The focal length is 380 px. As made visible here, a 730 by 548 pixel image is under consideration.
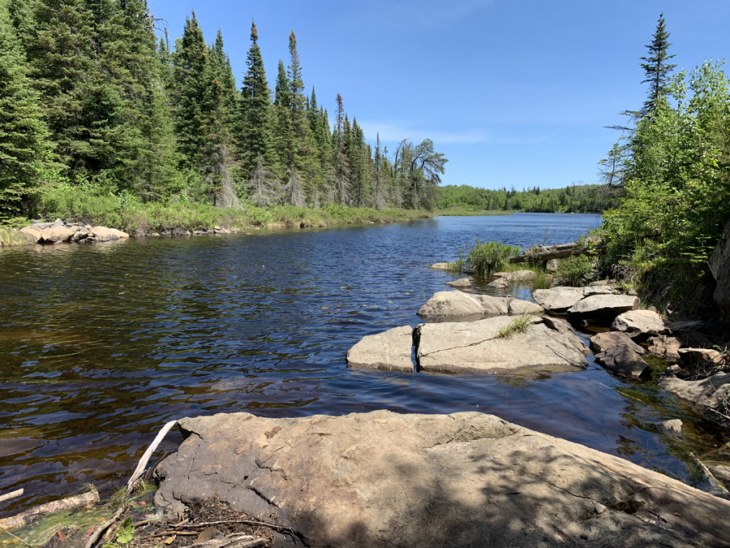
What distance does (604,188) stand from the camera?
29.6 meters

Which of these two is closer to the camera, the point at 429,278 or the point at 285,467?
the point at 285,467

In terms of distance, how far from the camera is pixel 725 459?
4.25m

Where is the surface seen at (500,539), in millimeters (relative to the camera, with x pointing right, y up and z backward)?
(833, -1627, -2348)

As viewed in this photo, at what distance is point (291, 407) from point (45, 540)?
113 inches

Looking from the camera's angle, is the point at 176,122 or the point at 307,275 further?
the point at 176,122

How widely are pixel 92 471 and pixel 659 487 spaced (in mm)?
4996

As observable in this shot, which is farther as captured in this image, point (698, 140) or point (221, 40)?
point (221, 40)

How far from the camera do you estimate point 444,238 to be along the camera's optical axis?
35938 mm

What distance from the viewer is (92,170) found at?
100 feet

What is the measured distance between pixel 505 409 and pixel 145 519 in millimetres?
4398

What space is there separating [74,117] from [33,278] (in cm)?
2334

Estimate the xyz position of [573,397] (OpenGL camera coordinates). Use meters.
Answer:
(3.15, -1.87, -5.80)

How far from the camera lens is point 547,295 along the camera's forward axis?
11.3 m

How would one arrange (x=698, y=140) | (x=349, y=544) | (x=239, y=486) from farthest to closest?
1. (x=698, y=140)
2. (x=239, y=486)
3. (x=349, y=544)

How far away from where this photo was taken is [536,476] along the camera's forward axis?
9.48 feet

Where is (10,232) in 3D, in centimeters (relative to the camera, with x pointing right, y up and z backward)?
(-1869, 218, -2020)

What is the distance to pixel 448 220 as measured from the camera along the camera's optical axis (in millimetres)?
78438

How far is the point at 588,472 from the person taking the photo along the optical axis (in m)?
2.85

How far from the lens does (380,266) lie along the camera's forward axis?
18.8 meters

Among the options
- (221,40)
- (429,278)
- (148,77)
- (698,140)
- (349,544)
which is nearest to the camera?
(349,544)

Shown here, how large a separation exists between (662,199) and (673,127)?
8.42 feet

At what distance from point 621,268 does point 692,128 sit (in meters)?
4.14
